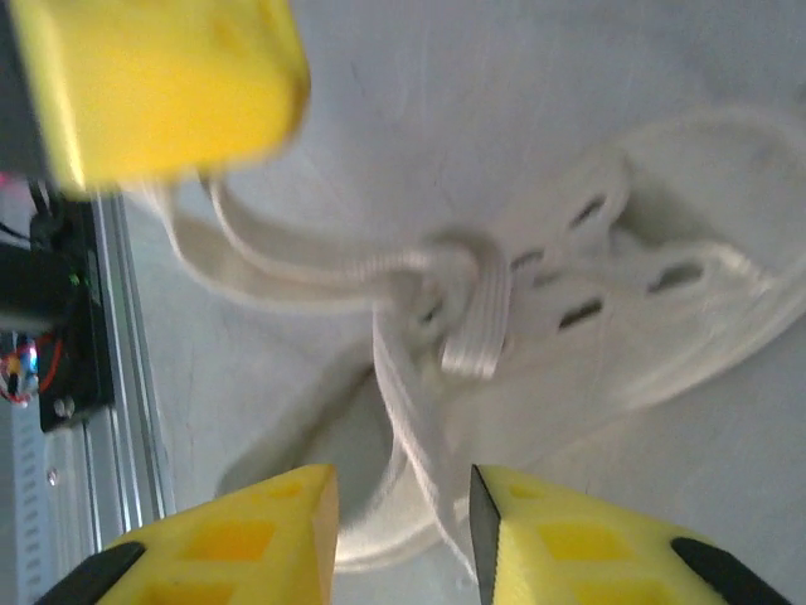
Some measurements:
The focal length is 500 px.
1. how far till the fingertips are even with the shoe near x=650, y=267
Roughly 74 millimetres ahead of the tips.
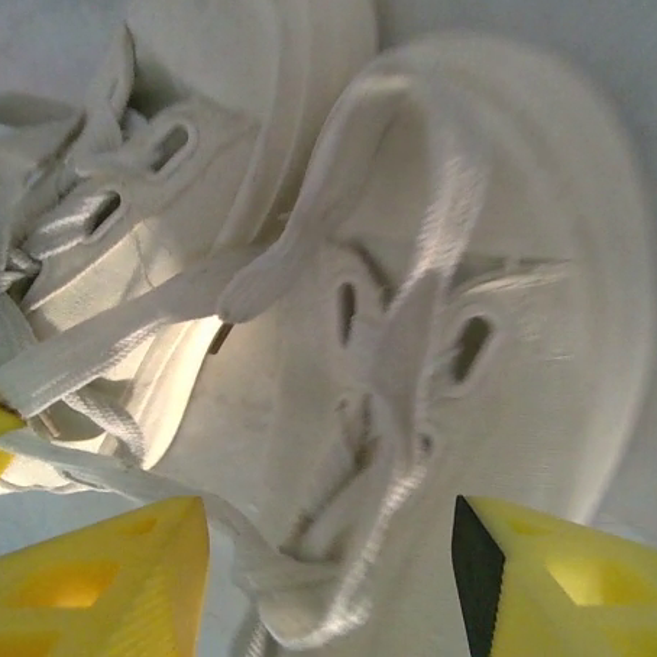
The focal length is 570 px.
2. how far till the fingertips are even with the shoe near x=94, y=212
Roughly 106 millimetres ahead of the tips.
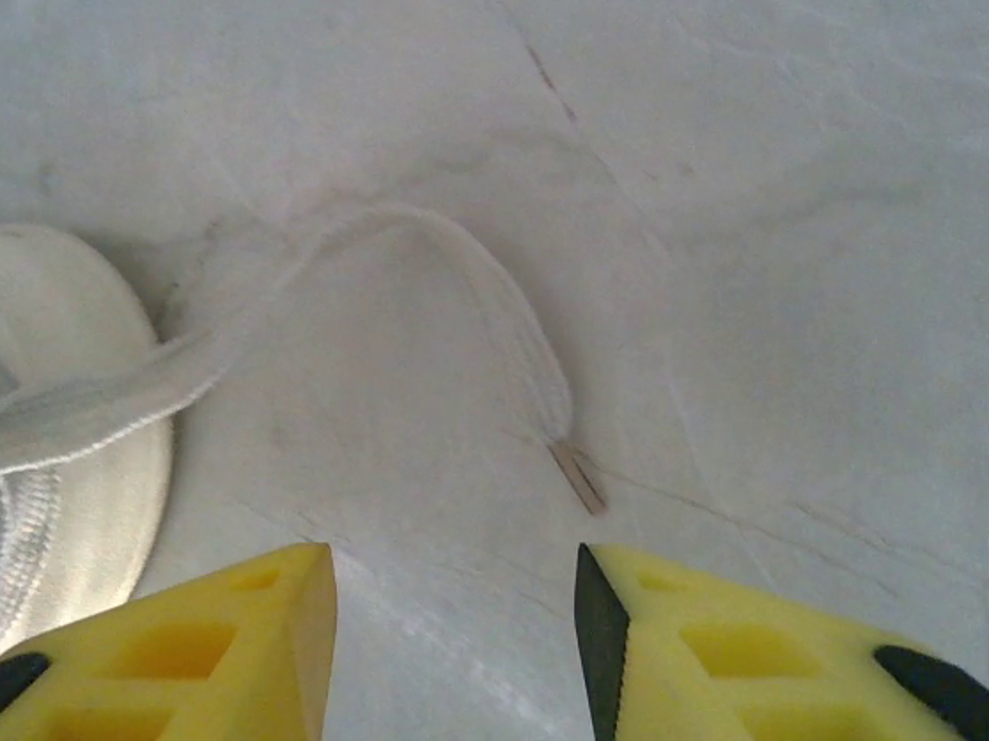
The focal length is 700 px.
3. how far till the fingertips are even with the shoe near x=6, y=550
Roughly 34 millimetres ahead of the tips.
